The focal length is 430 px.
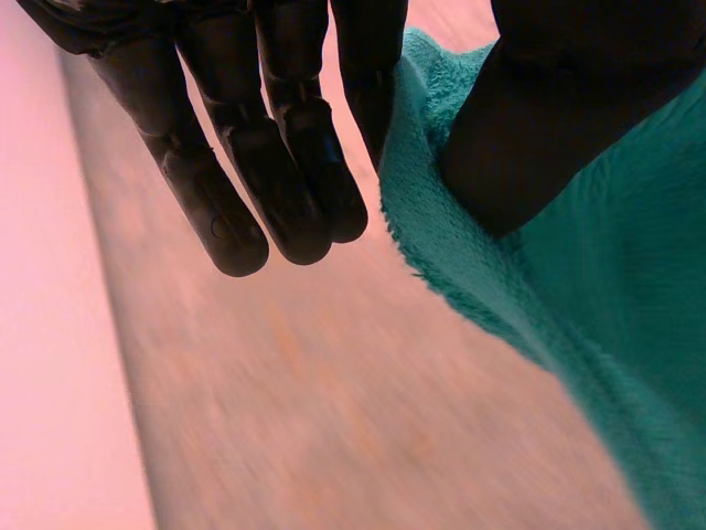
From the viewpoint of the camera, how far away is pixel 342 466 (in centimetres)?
50.5

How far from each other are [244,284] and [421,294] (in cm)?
25.1

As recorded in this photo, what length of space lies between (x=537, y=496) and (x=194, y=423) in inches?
16.31

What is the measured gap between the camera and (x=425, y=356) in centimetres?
54.4

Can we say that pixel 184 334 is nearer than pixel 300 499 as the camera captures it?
No

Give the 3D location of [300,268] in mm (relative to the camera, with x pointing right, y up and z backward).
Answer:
(-76, 0, -618)

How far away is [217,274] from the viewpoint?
63.3 cm

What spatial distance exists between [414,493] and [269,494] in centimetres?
16.8

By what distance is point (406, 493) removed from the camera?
48.4 centimetres

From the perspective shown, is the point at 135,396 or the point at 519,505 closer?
the point at 519,505

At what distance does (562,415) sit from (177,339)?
0.502m

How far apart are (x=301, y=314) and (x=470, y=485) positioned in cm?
29.1

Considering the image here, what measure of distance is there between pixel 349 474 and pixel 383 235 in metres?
0.315

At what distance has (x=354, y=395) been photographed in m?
0.536

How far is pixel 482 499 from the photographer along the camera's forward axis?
47.1 cm

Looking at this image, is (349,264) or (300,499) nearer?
(300,499)

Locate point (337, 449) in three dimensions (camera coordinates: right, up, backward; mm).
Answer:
(-20, -216, -513)

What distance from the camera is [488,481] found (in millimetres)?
478

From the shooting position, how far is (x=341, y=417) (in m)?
0.527

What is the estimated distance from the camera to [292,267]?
0.620 meters

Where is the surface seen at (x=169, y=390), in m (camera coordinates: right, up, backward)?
(-0.246, -0.162, -0.574)
